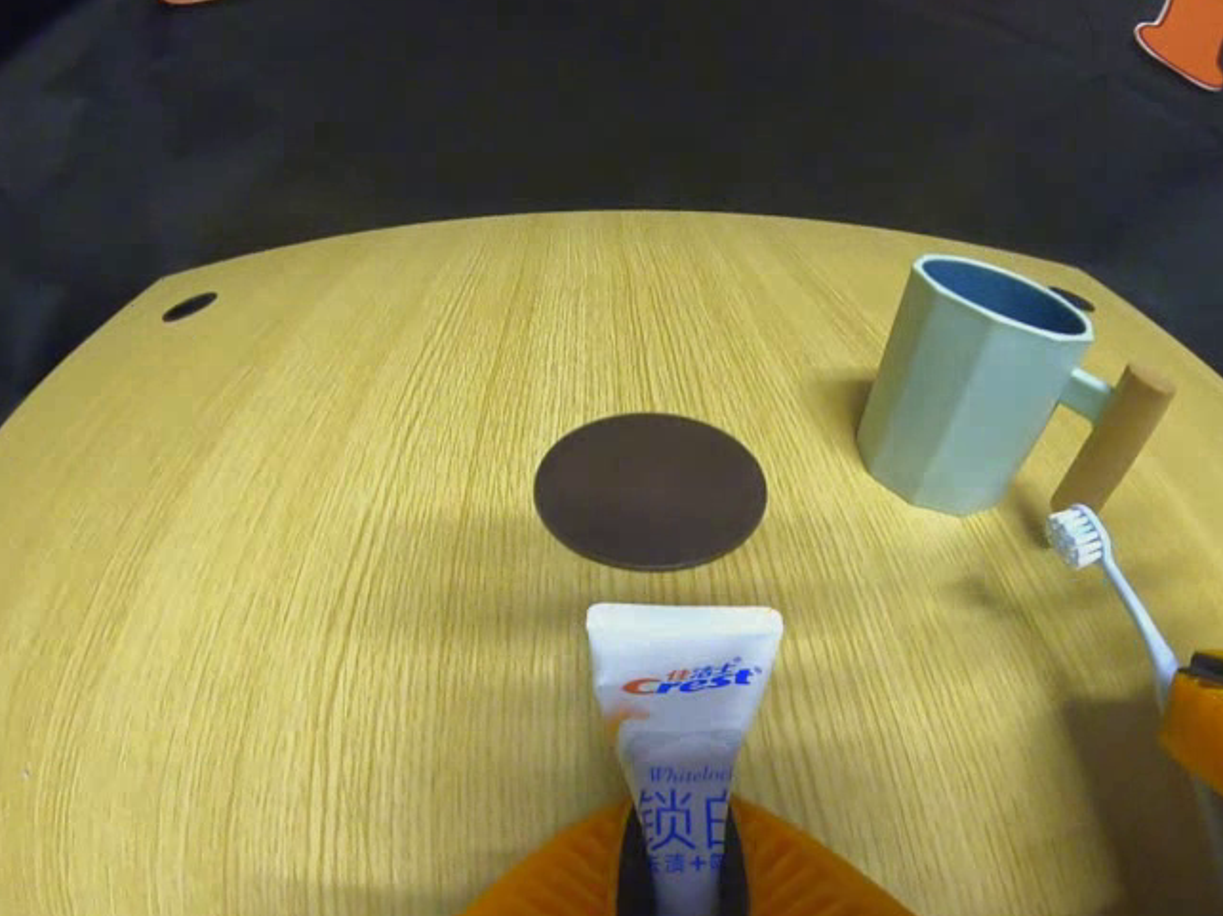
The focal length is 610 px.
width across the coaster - 9 cm
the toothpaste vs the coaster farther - the coaster
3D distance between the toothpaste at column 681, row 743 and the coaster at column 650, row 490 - 12 cm
